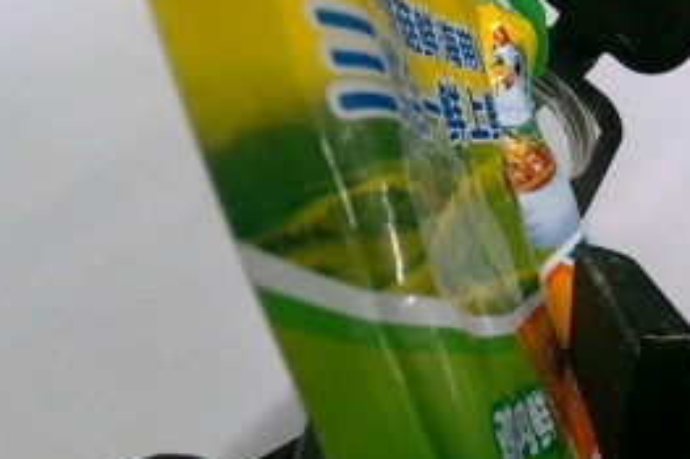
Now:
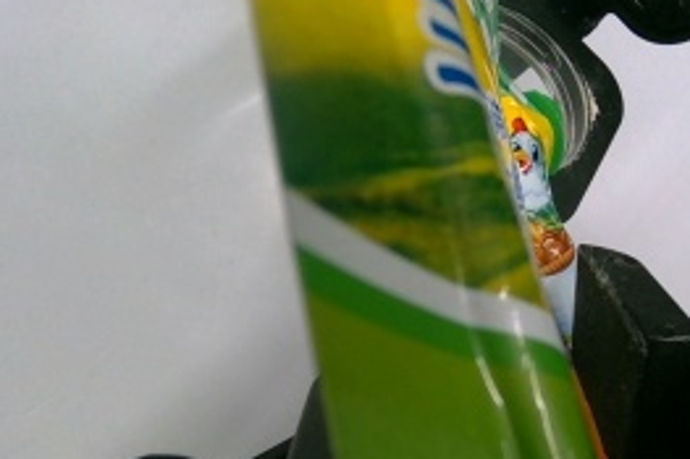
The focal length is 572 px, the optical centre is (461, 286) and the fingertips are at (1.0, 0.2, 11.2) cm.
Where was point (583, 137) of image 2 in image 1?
[589, 155]
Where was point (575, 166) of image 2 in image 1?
[582, 178]
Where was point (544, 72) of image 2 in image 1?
[554, 106]
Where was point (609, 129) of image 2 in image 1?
[611, 147]
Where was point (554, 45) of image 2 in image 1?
[559, 82]
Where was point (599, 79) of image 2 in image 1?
[600, 107]
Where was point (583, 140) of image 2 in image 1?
[589, 157]
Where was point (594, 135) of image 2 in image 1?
[597, 152]
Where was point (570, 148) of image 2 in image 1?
[578, 165]
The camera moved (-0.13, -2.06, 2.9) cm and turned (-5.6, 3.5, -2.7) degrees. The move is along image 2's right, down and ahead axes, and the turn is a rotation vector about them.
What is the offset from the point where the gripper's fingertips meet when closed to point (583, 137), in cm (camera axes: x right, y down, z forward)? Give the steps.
Match in image 1: (589, 155)
Lens distortion: small
Without the rotation = (589, 155) rotated by (5.6, -3.5, 2.7) degrees = (563, 102)
Parallax in y = 102 − 137 = -35 px
Pixels from centre = 102 − 286 = -184 px
Depth = (focal length × move down − pixels from centre × move ahead) ÷ parallax = (572 × (-2.06) − (-184) × 2.9) ÷ (-35) = (-1178.32 − (-533.6)) ÷ (-35) = -644.72 ÷ (-35) = 18.4 cm
Right of the camera = (x − centre x) × depth ÷ focal length = (583 − 461) × 18.4 ÷ 572 = 3.9 cm
Down from the camera = (y − centre y) × depth ÷ focal length = (137 − 286) × 18.4 ÷ 572 = -4.8 cm
Offset = (right, down, depth) − fingertips = (3.9, -4.8, 18.4) − (1.0, 0.2, 11.2) = (2.9, -5.0, 7.2) cm
Would closing now pinch that exact spot? no
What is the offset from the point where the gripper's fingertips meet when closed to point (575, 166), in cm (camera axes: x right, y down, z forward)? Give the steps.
Match in image 1: (582, 178)
Lens distortion: small
Without the rotation = (582, 178) rotated by (5.6, -3.5, 2.7) degrees = (555, 126)
Parallax in y = 126 − 166 = -40 px
Pixels from centre = 126 − 286 = -160 px
Depth = (focal length × move down − pixels from centre × move ahead) ÷ parallax = (572 × (-2.06) − (-160) × 2.9) ÷ (-40) = (-1178.32 − (-464)) ÷ (-40) = -714.32 ÷ (-40) = 17.9 cm
Right of the camera = (x − centre x) × depth ÷ focal length = (575 − 461) × 17.9 ÷ 572 = 3.6 cm
Down from the camera = (y − centre y) × depth ÷ focal length = (166 − 286) × 17.9 ÷ 572 = -3.8 cm
Offset = (right, down, depth) − fingertips = (3.6, -3.8, 17.9) − (1.0, 0.2, 11.2) = (2.6, -4.0, 6.7) cm
Would closing now pinch that exact spot? no
